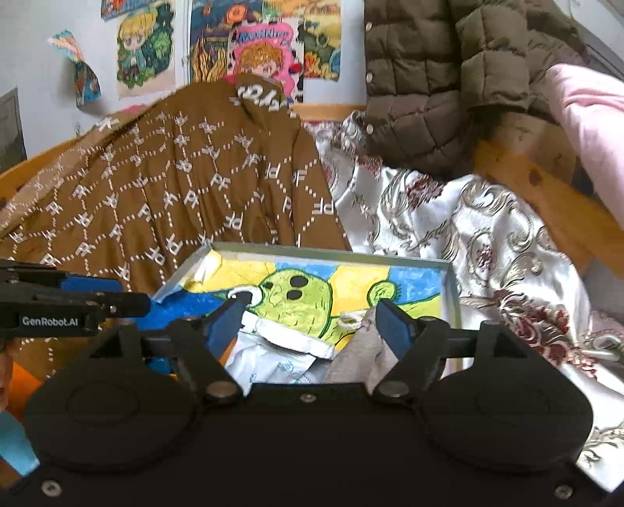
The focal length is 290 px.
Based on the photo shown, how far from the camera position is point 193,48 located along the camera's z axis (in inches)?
28.13

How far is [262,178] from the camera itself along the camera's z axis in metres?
0.443

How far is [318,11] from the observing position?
70.1 centimetres

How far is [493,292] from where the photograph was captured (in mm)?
312

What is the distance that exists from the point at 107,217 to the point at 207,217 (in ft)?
0.594

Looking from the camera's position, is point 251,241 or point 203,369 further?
point 251,241

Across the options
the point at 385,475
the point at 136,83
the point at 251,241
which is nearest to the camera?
the point at 385,475

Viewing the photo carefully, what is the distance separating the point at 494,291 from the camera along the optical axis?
31.1cm

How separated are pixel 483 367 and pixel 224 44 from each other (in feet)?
3.416

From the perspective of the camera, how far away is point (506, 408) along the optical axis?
0.152 ft

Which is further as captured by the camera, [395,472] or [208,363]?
[208,363]

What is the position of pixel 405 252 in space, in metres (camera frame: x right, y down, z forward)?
(0.135, -0.006, 0.443)

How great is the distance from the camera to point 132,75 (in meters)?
0.717

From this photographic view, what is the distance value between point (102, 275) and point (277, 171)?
0.319m

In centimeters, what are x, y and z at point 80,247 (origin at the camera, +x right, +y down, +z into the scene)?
(-38.1, -1.6, 34.8)

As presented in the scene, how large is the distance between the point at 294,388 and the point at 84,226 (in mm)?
500

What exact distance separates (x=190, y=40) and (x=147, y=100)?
0.255 m

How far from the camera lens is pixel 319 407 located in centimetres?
5.6

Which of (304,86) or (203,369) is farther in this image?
(304,86)

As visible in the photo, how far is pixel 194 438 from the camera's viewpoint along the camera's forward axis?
0.043 m

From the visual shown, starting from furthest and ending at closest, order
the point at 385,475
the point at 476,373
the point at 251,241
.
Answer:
the point at 251,241 > the point at 476,373 > the point at 385,475

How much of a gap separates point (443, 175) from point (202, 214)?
1.423 ft

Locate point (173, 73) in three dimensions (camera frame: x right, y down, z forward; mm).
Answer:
(-492, -619, 749)
